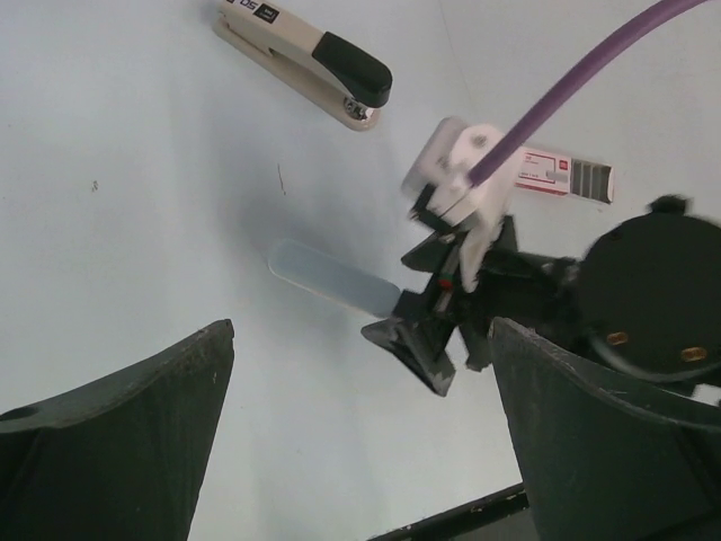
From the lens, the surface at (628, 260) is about 0.16 m away.
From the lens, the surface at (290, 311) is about 0.36 m away.
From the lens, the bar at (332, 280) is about 0.33 m away.
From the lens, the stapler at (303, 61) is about 0.35 m away.
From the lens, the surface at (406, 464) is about 0.39 m away.
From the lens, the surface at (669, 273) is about 0.16 m away.
